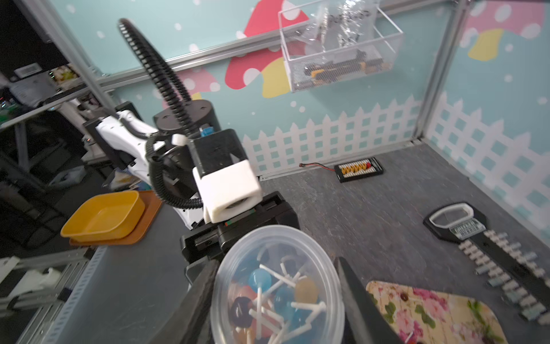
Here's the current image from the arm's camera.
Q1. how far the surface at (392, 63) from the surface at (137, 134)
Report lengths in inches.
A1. 22.0 inches

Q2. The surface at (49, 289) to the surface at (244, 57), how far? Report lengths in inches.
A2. 34.4 inches

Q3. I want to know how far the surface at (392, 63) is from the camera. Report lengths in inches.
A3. 18.0 inches

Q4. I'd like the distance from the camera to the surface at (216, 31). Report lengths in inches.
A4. 20.2 inches

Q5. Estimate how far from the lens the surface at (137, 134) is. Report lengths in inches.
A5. 12.6 inches

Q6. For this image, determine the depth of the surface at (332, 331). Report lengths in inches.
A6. 2.4 inches

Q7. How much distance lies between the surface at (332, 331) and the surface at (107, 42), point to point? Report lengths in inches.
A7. 28.6 inches

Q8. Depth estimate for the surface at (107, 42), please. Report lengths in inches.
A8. 20.0 inches

